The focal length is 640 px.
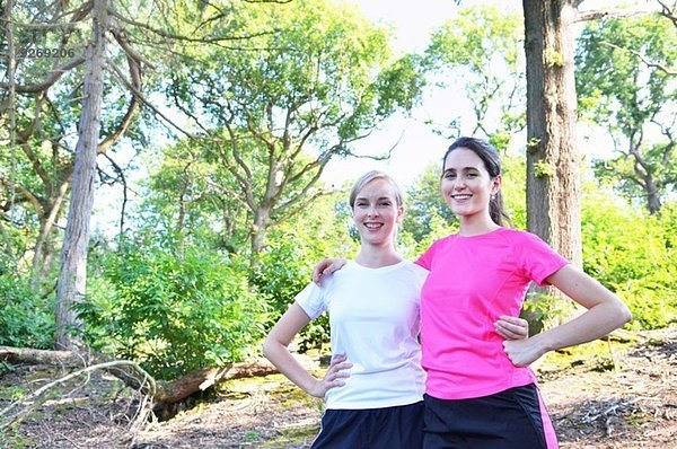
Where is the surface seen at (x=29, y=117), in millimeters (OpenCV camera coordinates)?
(-7407, -2559, 15445)

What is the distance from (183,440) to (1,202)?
41.6ft

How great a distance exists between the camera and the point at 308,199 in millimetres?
23766

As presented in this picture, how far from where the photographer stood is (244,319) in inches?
277

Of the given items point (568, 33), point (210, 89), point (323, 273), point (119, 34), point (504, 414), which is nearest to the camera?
point (504, 414)

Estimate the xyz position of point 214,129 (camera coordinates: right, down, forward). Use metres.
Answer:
(-3.94, -3.04, 20.53)

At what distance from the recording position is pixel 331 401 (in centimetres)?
218

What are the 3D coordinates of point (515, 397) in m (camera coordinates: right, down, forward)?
(0.51, 0.50, 1.85)

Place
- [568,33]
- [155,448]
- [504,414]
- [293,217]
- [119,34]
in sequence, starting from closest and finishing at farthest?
[504,414] → [155,448] → [568,33] → [119,34] → [293,217]

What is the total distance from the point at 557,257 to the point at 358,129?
19.6 metres

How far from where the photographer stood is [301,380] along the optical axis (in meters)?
2.32

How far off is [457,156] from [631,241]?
7.21 metres

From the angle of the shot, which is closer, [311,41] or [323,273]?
[323,273]

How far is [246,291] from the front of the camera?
24.6 ft

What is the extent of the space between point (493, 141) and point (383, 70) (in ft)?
43.2

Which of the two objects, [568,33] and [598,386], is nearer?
[598,386]

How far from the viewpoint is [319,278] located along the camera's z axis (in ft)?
7.64

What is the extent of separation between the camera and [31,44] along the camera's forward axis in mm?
11031

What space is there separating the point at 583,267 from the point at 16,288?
873 cm

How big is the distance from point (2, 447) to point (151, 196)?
22.2m

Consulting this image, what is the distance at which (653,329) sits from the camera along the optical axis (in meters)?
7.73

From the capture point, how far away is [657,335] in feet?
22.9

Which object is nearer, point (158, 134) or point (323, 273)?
point (323, 273)
